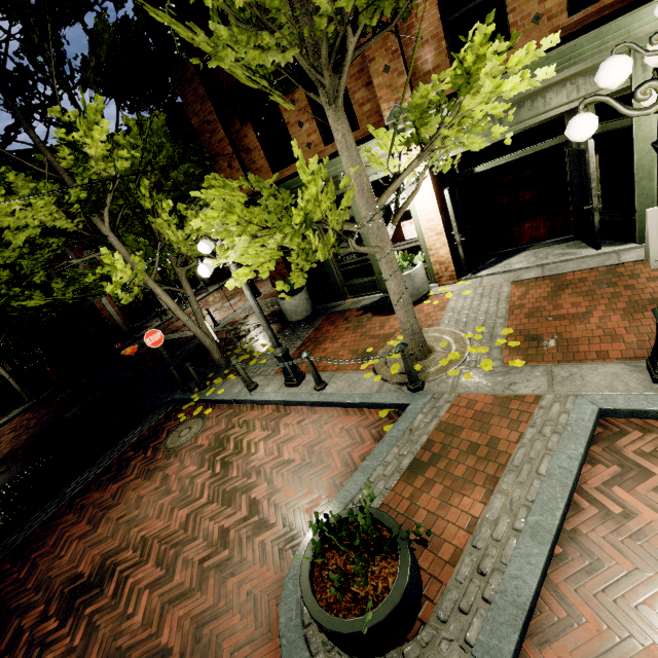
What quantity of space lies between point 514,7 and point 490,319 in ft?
17.4

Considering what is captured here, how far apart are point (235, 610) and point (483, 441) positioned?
11.3 ft

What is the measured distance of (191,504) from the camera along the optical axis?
536 centimetres

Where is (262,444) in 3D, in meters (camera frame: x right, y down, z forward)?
(-1.21, 2.11, 5.99)

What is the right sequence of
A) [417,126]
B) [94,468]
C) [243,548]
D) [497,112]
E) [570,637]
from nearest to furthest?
[570,637] → [497,112] → [417,126] → [243,548] → [94,468]

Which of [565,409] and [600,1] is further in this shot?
[600,1]

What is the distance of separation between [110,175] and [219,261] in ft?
11.6

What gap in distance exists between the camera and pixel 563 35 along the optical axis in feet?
17.8

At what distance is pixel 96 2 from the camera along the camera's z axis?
274 inches

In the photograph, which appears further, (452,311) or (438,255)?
(438,255)

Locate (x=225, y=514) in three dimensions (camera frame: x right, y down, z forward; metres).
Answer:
(-1.53, 2.75, 4.88)

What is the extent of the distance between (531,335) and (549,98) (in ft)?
14.4

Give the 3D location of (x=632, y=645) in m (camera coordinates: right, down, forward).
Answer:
(2.15, 2.24, 2.33)

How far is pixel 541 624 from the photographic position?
2.60m

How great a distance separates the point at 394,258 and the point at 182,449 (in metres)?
5.76

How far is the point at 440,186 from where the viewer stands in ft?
26.2

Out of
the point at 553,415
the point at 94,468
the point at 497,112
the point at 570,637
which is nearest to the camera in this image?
the point at 570,637

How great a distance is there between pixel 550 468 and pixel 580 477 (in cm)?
29

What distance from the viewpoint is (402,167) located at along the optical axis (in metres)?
5.91

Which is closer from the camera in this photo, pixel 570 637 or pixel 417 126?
pixel 570 637

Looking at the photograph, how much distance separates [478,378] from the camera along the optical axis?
506 cm

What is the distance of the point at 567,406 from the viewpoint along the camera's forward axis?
13.2 ft

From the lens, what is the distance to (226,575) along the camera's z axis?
403 centimetres
